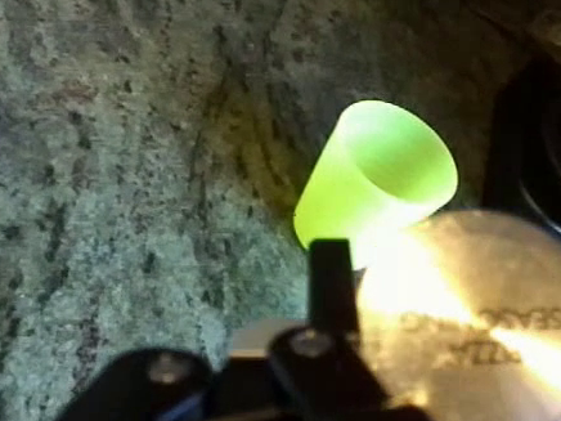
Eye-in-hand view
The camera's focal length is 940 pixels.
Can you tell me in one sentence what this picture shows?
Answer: A close view of a speckled stone-like surface with a bright yellow-green cup, a shiny round metallic object with lettering on it, and dark gripper parts at the bottom edge.
Give me the depth of the point at x=481, y=337. Report lengths in millimetres. Just the number.
Answer: 150
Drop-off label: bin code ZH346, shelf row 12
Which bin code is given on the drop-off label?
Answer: Bin code ZH346
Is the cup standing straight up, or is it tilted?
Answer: It looks tilted in this view, with its open end facing up and to the right.
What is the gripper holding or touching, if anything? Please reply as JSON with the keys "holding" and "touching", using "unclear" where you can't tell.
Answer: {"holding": "unclear", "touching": "unclear"}
